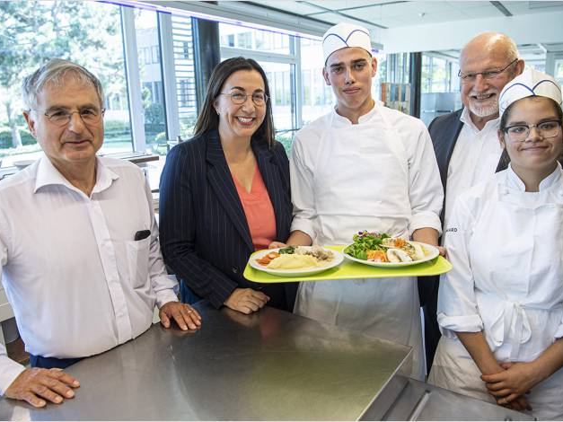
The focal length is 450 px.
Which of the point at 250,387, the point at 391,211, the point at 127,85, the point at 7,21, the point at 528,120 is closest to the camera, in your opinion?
the point at 250,387

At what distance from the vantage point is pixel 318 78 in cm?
888

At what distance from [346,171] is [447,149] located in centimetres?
55

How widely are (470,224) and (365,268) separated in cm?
39

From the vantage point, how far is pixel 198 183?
1.69 m

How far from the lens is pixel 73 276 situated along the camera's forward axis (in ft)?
4.32

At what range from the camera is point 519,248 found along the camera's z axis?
4.59 feet

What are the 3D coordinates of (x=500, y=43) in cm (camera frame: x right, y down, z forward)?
(93, -71, 189)

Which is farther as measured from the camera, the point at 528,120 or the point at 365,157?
the point at 365,157

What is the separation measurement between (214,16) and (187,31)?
9.85ft

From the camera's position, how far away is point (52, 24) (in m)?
4.36

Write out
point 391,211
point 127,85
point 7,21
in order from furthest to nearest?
point 127,85
point 7,21
point 391,211

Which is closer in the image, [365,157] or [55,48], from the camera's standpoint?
[365,157]

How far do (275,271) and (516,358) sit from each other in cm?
83

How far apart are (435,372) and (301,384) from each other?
71 cm

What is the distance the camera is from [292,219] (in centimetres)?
196

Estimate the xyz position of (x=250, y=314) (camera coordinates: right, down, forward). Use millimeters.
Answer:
(-105, 359, 1568)

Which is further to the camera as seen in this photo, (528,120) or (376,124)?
(376,124)

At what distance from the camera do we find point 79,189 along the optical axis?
140 centimetres

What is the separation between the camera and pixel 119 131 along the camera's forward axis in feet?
17.4

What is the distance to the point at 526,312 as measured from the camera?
55.5 inches

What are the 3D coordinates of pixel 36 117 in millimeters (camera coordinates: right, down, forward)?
(-702, -269, 1314)

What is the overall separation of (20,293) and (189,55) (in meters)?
5.00
